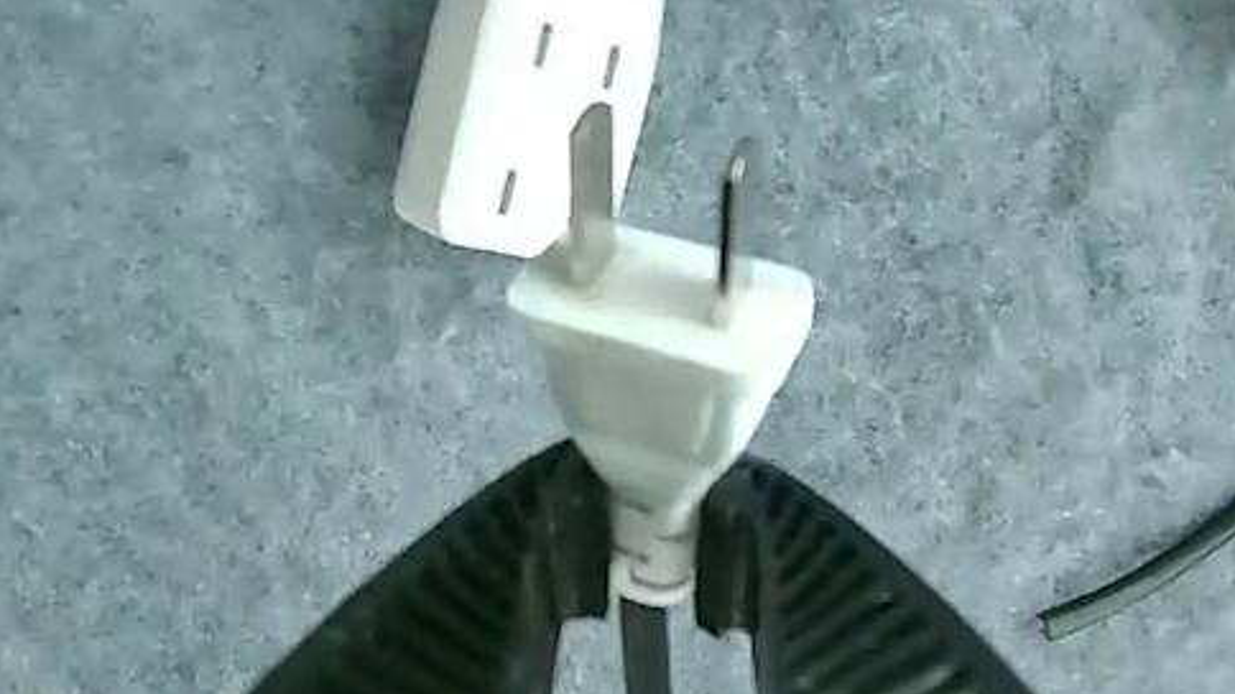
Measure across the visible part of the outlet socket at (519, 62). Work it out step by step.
Real size: about 3.6 cm
Opposite edges: (430, 40), (648, 95)
Size in the image = sqrt((648 - 430)^2 + (95 - 40)^2) = 225 px
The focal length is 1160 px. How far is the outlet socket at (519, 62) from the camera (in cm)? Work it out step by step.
Depth = focal length * real size / size in the image = 1160 * 3.6 / 225 = 18.6 cm
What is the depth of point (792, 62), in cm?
22.2
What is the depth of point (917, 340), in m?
0.232
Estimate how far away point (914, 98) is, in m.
0.229
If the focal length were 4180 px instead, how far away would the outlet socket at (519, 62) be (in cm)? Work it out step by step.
Depth = focal length * real size / size in the image = 4180 * 3.6 / 225 = 66.9 cm
